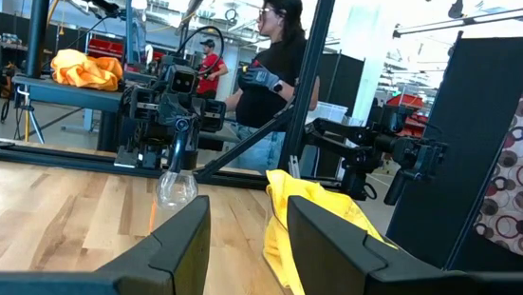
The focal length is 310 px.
Quick check: fingertips to the bottle, along the approach axis, how far? Reply in plain English. Answer: 19.2 cm along the approach axis.
Gripper needs to go left or right to reach the bottle? Reply in plain English. Answer: Easy: left.
